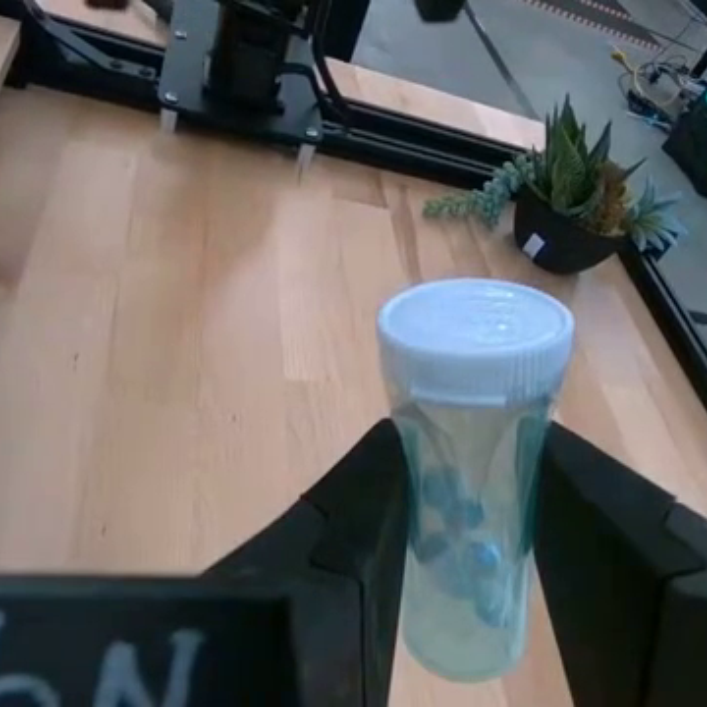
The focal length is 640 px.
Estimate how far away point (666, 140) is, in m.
3.49
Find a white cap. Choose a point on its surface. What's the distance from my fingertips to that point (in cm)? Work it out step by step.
Where the fingertips would meet: pixel (471, 454), depth ≈ 10.9 cm
White cap: pixel (474, 332), depth ≈ 8.3 cm
Forward = object depth − fingertip depth = 8.3 − 10.9 = -2.6 cm
Right of the fingertips ≈ -0.2 cm
Down from the fingertips ≈ -2.0 cm
Distance = √(forward² + right² + down²) = √((-2.6)² + (-0.2)² + (-2.0)²) = 3.3 cm
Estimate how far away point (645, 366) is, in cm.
50.8
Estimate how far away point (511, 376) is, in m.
0.08
